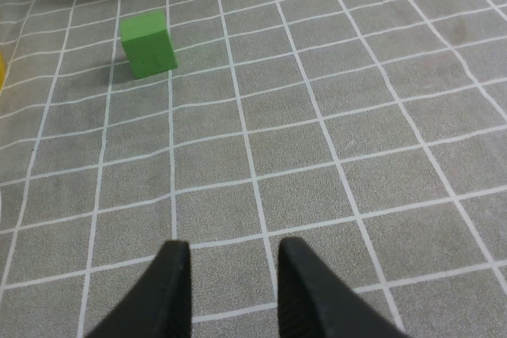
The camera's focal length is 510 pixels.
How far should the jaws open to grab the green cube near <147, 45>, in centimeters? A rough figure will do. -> 4 centimeters
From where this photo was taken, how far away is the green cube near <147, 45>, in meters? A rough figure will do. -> 0.39 meters
